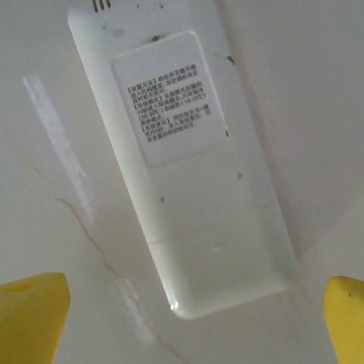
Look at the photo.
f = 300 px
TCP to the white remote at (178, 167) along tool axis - 1 in
